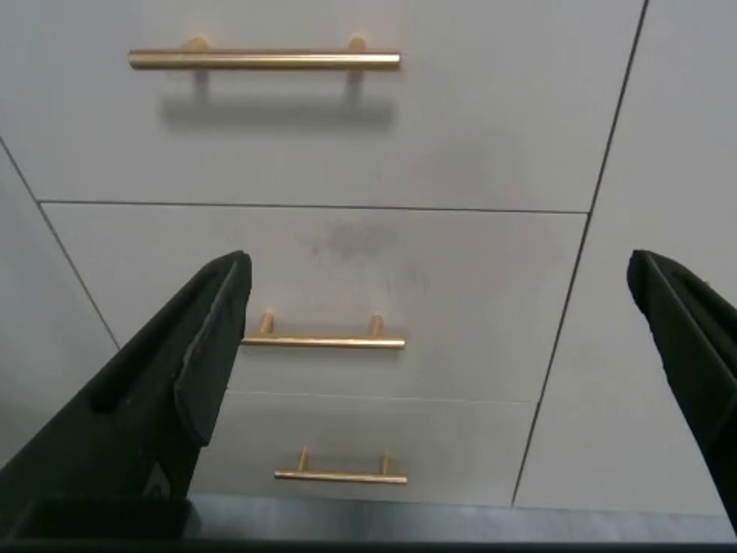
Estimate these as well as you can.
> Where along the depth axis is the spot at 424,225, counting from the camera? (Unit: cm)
About 38.7 cm.
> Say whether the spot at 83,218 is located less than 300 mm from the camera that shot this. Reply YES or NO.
NO.
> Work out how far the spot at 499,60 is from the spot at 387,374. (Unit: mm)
About 327 mm.
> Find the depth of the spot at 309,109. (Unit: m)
About 0.327 m.
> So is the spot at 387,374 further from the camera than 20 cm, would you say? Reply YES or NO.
YES.
